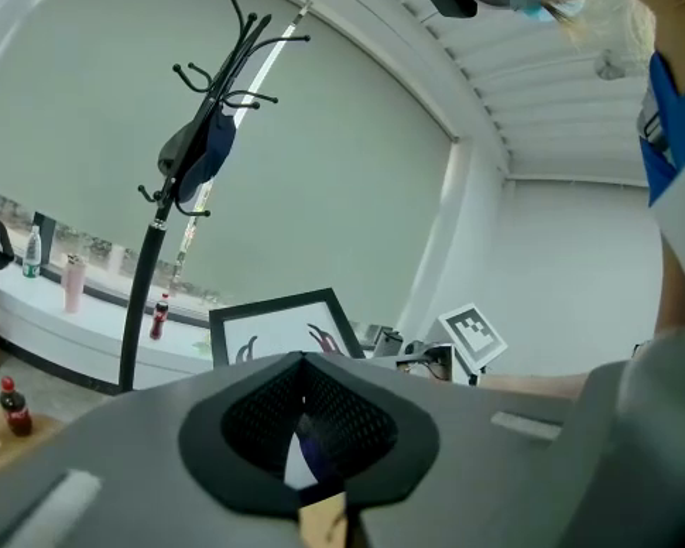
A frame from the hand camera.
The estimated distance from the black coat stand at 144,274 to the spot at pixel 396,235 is 160.4 centimeters.
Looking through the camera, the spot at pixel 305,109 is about 103.2 centimeters away.
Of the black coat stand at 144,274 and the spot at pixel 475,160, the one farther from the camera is the spot at pixel 475,160.
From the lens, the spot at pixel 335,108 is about 113.1 centimeters away.
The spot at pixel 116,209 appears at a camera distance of 61.9 centimeters.
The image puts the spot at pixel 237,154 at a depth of 90.3 centimeters.
